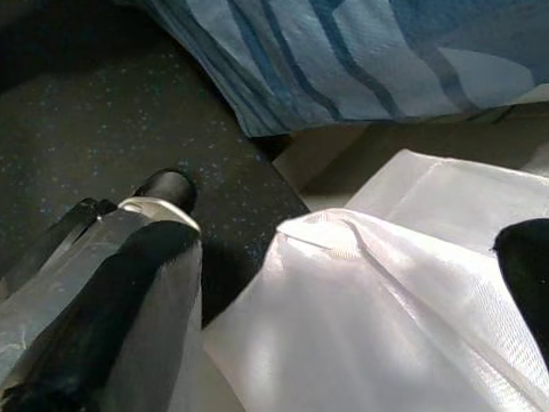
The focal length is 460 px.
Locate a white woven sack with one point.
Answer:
(402, 352)

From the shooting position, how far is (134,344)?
6.7 centimetres

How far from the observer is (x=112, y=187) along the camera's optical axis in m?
0.60

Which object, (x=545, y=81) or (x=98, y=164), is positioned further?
(x=98, y=164)

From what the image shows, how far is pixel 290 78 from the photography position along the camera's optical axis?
297mm

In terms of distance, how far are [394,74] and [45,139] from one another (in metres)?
0.48

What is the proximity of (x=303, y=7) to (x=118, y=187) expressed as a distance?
1.444 feet

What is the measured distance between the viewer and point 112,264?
7.7 centimetres

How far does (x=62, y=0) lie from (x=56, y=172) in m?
0.21

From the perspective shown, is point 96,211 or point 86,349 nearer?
point 86,349

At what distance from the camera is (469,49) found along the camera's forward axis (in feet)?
0.66

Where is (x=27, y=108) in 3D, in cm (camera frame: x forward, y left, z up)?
(57.1, 30.1, 11.9)

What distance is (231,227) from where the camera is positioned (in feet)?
2.11

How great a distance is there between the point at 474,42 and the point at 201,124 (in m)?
0.45

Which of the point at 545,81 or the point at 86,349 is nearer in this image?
the point at 86,349

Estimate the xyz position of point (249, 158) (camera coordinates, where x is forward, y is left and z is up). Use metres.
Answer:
(0.629, 0.034, 0.065)

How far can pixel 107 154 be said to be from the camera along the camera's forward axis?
0.60 meters

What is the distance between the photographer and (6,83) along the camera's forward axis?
0.56 meters
